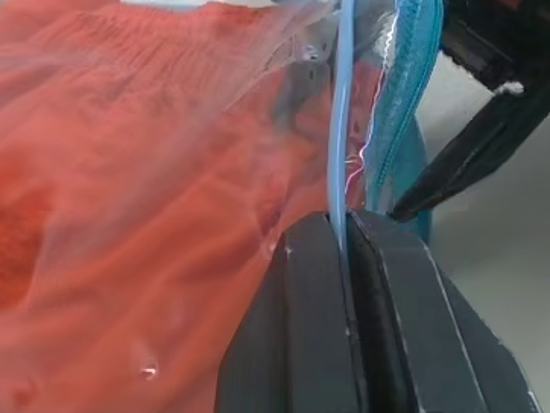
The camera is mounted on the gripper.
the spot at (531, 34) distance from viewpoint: 17.9 centimetres
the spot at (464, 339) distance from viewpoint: 6.5 centimetres
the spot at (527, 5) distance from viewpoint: 17.4 centimetres
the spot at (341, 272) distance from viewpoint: 7.3 centimetres
